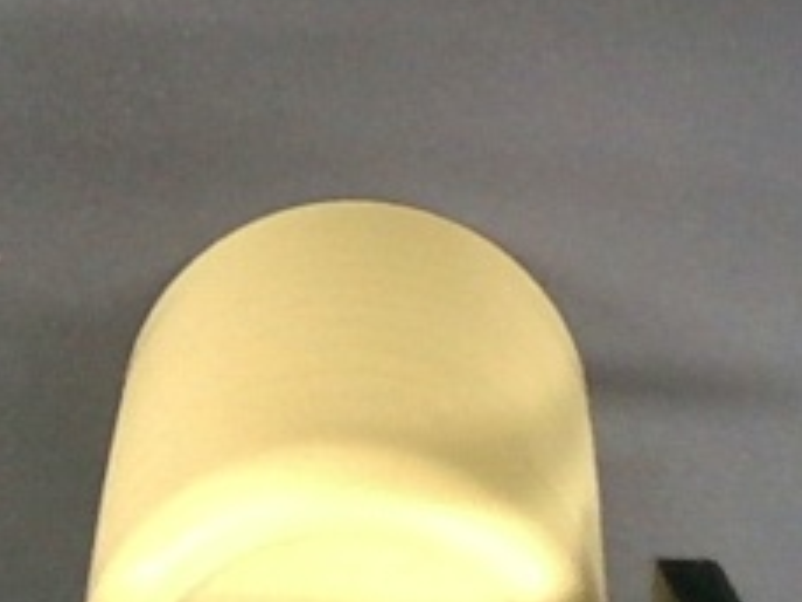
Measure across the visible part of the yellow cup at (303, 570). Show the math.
Actual size ~ 5.5 cm
Opposite edges: (92, 570), (600, 570)
Size in the image = 600 - 92 = 508 px
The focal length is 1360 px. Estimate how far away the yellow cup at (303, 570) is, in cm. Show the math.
Distance = focal length * actual size / size in the image = 1360 * 5.5 / 508 = 14.7 cm
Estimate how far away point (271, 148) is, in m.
0.217
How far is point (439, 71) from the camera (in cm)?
21.4
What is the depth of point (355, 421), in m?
0.149
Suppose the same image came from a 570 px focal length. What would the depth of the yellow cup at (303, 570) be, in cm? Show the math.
Distance = focal length * actual size / size in the image = 570 * 5.5 / 508 = 6.2 cm
